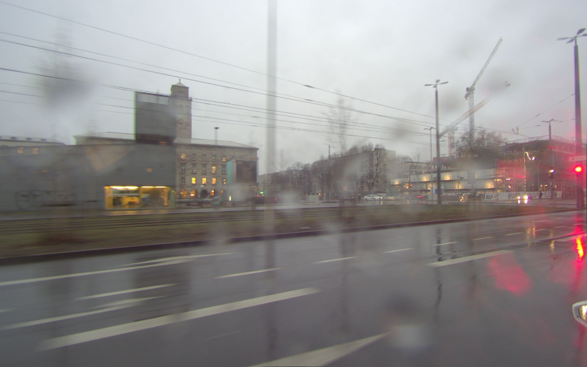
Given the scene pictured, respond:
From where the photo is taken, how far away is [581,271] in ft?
83.6

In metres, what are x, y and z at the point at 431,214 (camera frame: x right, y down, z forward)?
(7.36, 1.52, 16.27)

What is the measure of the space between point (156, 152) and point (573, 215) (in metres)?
42.9

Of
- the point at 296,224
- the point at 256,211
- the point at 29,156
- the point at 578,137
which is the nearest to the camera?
the point at 296,224

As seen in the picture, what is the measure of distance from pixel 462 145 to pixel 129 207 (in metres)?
34.4

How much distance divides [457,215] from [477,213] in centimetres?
182

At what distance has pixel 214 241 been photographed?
27.2ft

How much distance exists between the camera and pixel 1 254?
6596 mm

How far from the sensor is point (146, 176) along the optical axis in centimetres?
3612

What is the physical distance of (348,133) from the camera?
13290 millimetres

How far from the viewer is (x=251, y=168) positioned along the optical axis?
74.6 ft

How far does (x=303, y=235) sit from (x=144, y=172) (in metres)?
32.2

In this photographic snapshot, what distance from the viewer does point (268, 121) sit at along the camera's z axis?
33.7 feet

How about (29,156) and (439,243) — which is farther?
(29,156)

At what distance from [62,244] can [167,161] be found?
103 feet

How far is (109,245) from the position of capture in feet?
25.8

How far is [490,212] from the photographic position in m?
17.6

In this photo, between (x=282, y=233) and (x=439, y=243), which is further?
(x=282, y=233)

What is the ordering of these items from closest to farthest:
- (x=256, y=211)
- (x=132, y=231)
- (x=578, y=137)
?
(x=132, y=231), (x=256, y=211), (x=578, y=137)

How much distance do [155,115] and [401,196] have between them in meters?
54.0

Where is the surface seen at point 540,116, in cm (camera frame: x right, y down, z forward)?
(2211, -601, 2725)

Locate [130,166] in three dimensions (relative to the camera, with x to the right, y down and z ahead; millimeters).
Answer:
(-19395, -2183, 35373)

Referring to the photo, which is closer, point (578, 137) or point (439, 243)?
point (439, 243)
